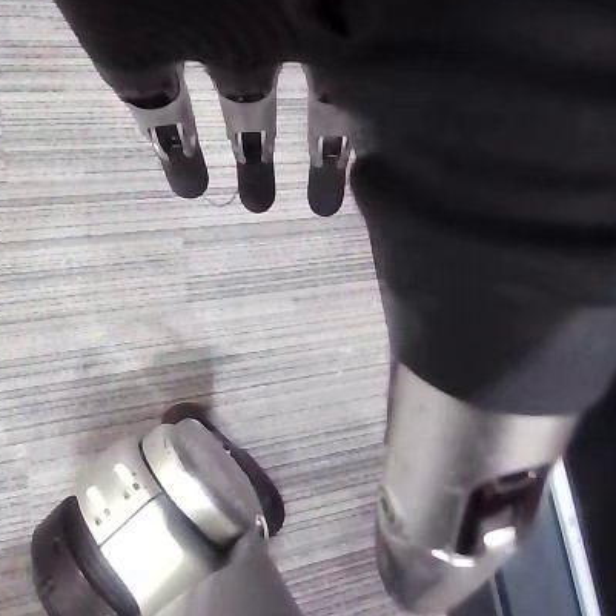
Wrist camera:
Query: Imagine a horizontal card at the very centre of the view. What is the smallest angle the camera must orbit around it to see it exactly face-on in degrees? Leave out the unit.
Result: 15
